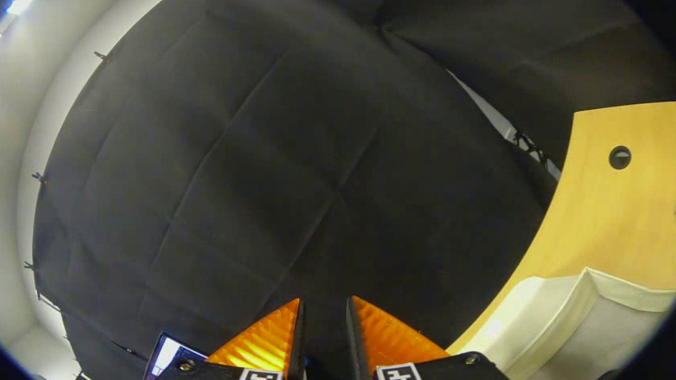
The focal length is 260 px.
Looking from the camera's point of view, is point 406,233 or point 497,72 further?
point 406,233

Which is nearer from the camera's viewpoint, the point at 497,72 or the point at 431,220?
the point at 497,72

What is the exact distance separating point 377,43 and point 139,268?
1.164 metres

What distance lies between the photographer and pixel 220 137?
737 millimetres

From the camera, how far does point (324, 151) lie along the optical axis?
770mm

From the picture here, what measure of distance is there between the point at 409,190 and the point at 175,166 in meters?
0.732

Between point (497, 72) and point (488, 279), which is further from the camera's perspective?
point (488, 279)

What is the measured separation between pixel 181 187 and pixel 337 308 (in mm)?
662

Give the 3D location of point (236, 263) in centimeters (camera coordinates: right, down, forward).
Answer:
(-30.5, 25.6, 72.8)

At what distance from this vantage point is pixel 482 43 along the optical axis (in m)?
0.485

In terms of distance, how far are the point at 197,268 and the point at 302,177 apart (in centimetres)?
47.5

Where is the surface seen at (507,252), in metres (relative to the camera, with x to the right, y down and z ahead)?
(0.551, 0.227, 0.702)

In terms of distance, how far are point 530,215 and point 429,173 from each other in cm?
39.0

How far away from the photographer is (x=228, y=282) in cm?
72.4

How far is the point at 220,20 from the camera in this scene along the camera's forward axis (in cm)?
71.8

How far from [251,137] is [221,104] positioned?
6.67 inches

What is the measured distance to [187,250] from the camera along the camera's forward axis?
0.713 metres

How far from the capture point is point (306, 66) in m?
0.746

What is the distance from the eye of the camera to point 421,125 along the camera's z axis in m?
0.740

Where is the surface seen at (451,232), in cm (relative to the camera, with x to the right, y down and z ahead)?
(35.7, 15.1, 75.8)

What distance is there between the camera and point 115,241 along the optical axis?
67.0 cm
